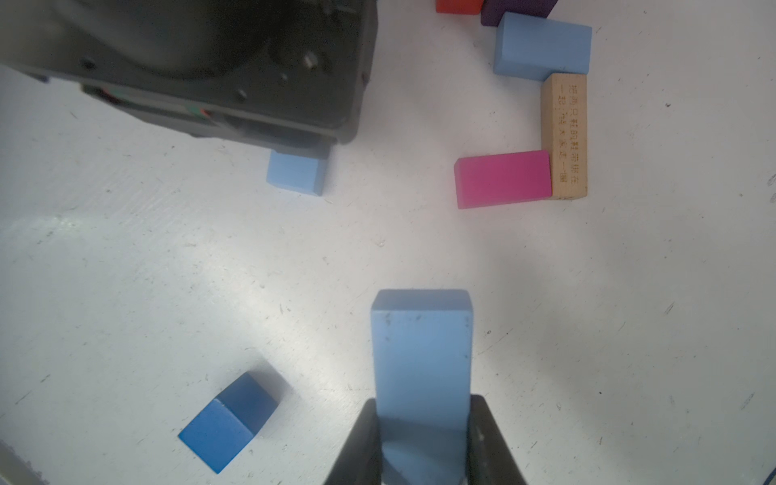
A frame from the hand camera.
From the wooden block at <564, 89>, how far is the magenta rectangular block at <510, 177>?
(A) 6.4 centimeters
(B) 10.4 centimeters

(A)

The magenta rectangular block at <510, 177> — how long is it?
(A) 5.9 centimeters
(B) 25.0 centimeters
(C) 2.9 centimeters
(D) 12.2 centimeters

(A)

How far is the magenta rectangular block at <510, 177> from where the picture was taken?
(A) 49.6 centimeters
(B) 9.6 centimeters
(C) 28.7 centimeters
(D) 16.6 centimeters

(D)

